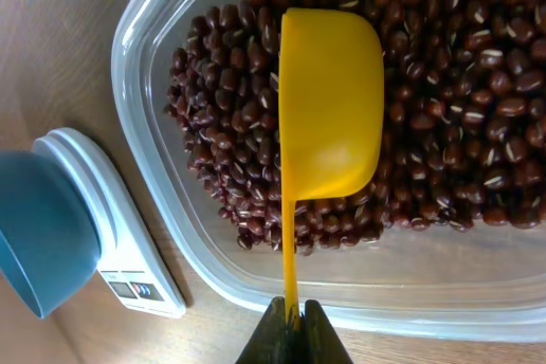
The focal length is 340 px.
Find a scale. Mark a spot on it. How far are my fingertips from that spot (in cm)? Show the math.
Where the fingertips would meet: at (299, 316), depth: about 9.5 cm
Scale: at (130, 266), depth: about 35.5 cm
Forward = object depth - fingertip depth = 35.5 - 9.5 = 26.0 cm
Right of the fingertips: about -17.7 cm
Down from the fingertips: about 4.5 cm
Straight-line distance = sqrt(forward^2 + right^2 + down^2) = sqrt(26.0^2 + (-17.7)^2 + 4.5^2) = 31.8 cm
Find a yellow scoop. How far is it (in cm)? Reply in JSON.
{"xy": [330, 86], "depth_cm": 9.5}
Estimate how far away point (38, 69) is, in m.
0.367
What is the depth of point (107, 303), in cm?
55.2
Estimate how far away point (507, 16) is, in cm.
8.4
